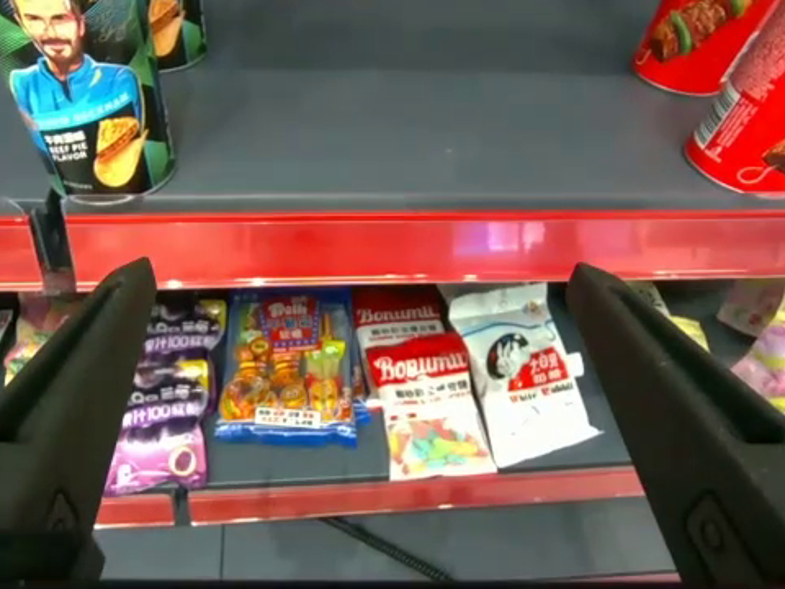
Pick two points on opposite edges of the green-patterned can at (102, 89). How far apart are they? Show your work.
Physical size ≈ 6.1 cm
Edges: (19, 105), (157, 80)
Size in pixels = √((157 - 19)² + (105 - 80)²) = 140 px
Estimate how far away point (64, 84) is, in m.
0.223
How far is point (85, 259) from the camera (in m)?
0.275
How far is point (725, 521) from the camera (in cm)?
7.6
